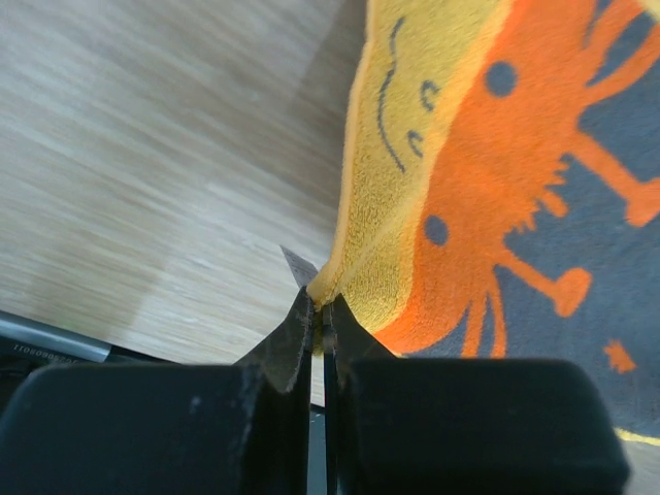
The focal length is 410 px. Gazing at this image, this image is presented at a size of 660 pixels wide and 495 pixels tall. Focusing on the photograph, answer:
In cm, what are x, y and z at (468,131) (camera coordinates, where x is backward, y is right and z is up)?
(-22.9, 7.8, 6.7)

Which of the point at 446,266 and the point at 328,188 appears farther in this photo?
the point at 446,266

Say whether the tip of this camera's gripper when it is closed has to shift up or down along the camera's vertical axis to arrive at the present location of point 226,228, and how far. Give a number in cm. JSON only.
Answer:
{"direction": "up", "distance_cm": 3.0}

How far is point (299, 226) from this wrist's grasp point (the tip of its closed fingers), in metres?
0.092

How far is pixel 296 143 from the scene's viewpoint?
21.3 cm

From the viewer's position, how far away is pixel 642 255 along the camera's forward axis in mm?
298

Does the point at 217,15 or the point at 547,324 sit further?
the point at 547,324

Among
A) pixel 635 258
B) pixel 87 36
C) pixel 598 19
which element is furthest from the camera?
pixel 635 258

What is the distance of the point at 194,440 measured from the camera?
0.099ft

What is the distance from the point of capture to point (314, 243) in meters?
0.242

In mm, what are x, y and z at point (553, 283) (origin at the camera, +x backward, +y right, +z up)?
(-293, 162, -24)

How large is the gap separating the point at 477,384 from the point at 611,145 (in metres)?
0.278

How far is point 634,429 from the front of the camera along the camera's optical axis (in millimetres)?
351

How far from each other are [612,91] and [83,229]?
0.302 metres

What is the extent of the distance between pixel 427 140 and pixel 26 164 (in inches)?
7.94

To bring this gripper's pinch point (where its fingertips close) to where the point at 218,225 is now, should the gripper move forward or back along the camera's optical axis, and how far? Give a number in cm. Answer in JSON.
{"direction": "forward", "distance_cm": 7.5}

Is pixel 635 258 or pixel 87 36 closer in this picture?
pixel 87 36

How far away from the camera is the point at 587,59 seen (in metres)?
0.219

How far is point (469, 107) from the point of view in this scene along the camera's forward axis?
0.223 meters

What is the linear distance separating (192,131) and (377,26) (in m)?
0.103

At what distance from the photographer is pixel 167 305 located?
24.0cm

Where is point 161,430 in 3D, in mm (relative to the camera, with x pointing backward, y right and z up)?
(-31, -13, -14)

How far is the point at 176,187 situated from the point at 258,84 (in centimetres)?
6.7

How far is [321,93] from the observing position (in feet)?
0.669

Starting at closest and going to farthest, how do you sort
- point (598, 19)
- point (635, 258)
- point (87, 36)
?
1. point (87, 36)
2. point (598, 19)
3. point (635, 258)

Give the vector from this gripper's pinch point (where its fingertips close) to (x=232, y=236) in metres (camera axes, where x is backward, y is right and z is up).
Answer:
(-0.080, -0.052, 0.026)
